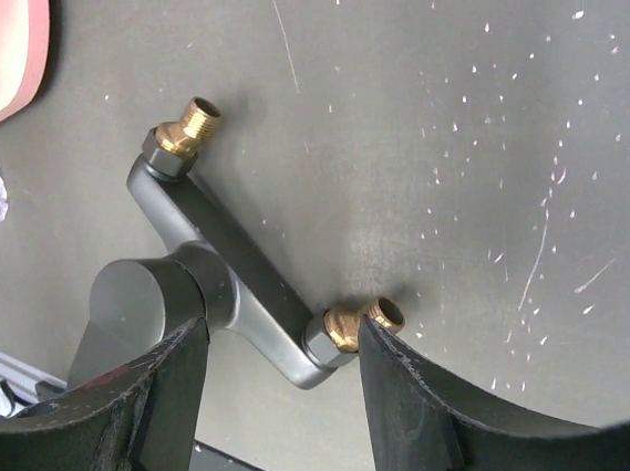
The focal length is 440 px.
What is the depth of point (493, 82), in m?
0.175
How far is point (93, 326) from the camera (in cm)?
21.6
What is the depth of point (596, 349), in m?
0.178
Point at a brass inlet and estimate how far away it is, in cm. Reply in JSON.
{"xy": [182, 137], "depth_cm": 23.8}
